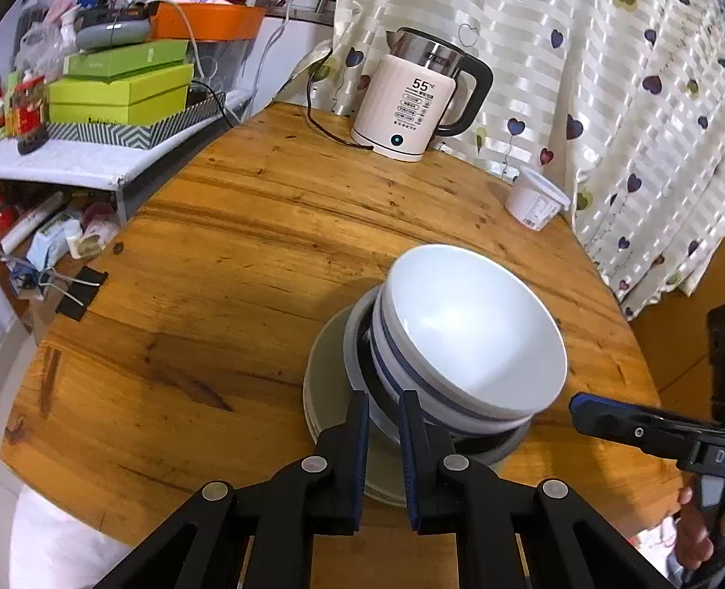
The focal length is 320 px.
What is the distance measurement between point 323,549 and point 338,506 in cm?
12.0

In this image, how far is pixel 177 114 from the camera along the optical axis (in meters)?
0.37

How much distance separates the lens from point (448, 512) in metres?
0.06

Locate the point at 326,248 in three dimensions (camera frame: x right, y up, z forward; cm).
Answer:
(-3.5, 4.5, 31.1)

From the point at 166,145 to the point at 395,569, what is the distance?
550 millimetres

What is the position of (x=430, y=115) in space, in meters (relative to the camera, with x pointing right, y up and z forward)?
(0.111, 0.311, 0.486)

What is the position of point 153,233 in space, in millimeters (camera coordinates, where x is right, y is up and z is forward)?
(-198, 61, 255)

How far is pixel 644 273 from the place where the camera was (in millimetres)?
807

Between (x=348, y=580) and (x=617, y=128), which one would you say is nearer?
(x=348, y=580)

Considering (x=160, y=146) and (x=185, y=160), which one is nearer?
(x=160, y=146)

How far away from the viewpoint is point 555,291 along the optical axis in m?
0.42

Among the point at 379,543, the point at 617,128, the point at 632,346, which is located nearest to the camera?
the point at 379,543

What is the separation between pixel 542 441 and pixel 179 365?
299mm

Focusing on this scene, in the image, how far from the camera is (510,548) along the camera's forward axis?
4.3cm

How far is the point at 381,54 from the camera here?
0.54 m

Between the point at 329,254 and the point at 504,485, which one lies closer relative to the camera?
the point at 504,485

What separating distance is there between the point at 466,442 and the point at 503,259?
1.107ft

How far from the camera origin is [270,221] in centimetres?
31.3

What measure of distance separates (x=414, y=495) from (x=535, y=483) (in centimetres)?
21.4

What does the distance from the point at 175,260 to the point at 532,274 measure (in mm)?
446

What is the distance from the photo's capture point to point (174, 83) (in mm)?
364

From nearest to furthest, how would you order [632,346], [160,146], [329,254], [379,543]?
[379,543] < [329,254] < [160,146] < [632,346]

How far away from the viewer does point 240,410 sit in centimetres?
18.3
